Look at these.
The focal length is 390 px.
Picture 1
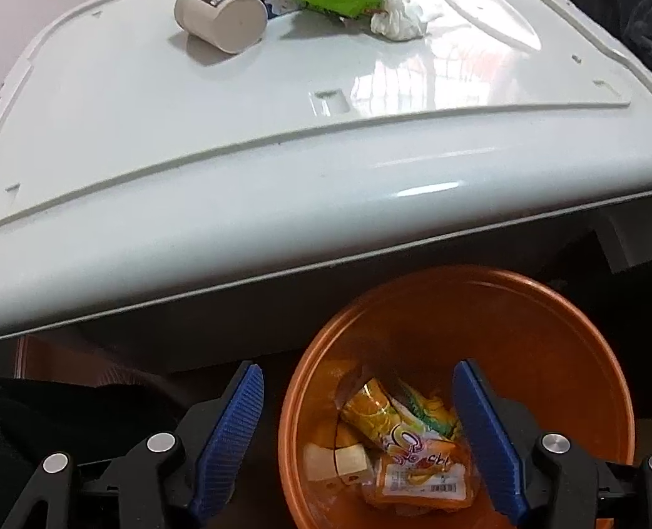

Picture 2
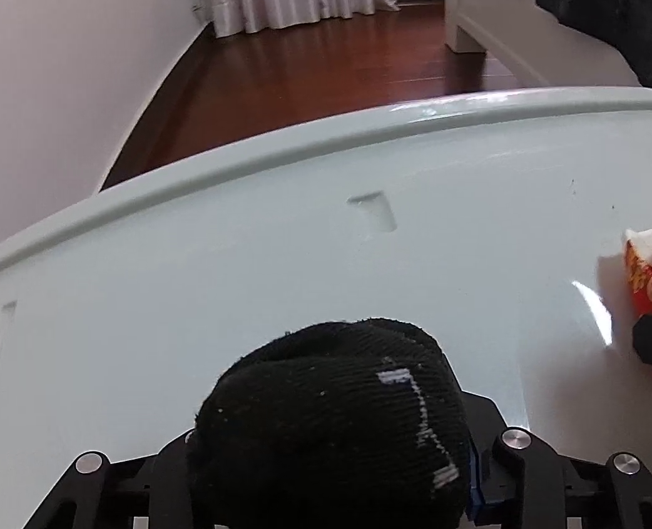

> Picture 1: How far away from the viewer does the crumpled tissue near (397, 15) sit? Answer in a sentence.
I'd estimate 240 mm.
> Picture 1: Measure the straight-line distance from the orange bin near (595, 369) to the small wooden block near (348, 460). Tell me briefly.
283 mm
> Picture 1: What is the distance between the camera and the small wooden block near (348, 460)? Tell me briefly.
Estimated at 394 mm.
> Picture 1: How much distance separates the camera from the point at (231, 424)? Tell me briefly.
Approximately 90 mm.
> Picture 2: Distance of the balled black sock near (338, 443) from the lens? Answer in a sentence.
The balled black sock near (338, 443) sits about 61 mm away.
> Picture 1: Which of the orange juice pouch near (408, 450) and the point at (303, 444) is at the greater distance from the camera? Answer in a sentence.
The orange juice pouch near (408, 450) is further away.
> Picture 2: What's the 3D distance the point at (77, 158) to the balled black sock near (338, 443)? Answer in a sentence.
The distance is about 847 mm.
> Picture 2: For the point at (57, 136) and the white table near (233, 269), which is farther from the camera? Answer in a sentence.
I think the point at (57, 136).
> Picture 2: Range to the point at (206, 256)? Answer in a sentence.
It's about 177 mm away.
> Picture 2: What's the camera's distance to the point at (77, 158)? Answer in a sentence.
I'd say 669 mm.
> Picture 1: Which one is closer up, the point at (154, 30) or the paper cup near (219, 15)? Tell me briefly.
The paper cup near (219, 15), it seems.
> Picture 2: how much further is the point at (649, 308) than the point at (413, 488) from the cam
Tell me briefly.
Approximately 46 mm.
